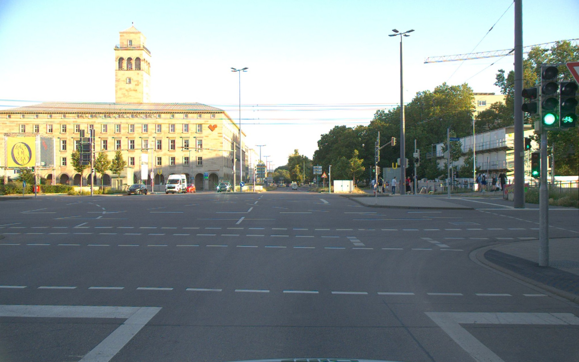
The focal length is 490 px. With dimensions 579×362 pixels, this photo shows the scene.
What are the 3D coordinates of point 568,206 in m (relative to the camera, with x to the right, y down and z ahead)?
(14.25, 1.39, 25.29)

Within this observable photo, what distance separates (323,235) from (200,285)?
24.2 feet

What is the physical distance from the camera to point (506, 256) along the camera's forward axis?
10.7 meters

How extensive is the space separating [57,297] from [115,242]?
5.98m

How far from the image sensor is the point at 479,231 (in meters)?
15.8

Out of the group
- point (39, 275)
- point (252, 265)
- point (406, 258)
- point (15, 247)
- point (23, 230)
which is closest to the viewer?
point (39, 275)

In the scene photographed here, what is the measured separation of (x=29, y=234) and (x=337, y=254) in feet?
32.0

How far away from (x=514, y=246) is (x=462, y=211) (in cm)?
1098

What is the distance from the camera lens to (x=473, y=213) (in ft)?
69.7

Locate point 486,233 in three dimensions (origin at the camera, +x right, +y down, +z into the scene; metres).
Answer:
(5.84, 1.60, 14.78)

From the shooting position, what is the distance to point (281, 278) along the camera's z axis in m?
8.10

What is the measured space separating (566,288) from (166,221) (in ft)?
47.4

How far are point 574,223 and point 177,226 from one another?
1411 cm

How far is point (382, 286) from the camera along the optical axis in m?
7.68

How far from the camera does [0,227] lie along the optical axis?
1679 cm

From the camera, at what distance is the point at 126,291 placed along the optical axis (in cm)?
692

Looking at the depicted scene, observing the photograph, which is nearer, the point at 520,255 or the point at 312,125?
the point at 520,255

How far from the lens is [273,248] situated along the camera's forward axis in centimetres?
1152

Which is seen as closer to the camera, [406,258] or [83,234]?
[406,258]

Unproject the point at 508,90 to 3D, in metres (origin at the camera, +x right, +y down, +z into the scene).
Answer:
(34.55, -13.47, 78.46)

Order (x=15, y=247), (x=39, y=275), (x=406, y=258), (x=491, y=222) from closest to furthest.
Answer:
(x=39, y=275), (x=406, y=258), (x=15, y=247), (x=491, y=222)

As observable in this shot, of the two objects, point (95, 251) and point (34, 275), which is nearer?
point (34, 275)

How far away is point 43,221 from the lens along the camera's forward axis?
1985 cm
